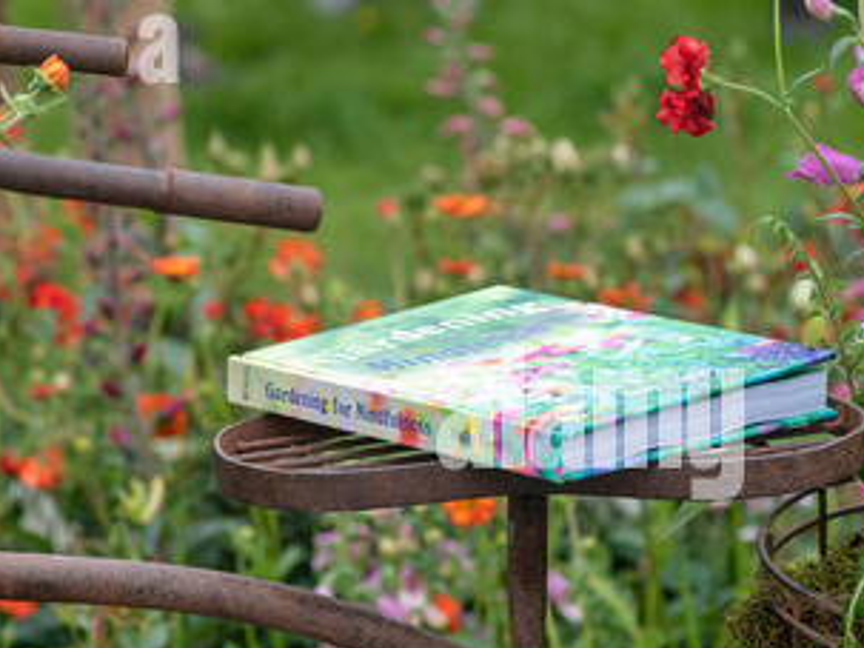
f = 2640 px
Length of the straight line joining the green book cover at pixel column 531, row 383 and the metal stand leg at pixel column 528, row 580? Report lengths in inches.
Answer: 4.0 inches
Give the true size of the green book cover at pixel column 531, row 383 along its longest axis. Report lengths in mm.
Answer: 253 millimeters
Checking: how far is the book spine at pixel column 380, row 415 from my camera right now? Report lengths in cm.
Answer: 110.1 centimeters
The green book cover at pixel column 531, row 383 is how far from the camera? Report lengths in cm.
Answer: 111.1 centimeters
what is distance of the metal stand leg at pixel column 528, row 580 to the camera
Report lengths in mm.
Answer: 1165 millimeters
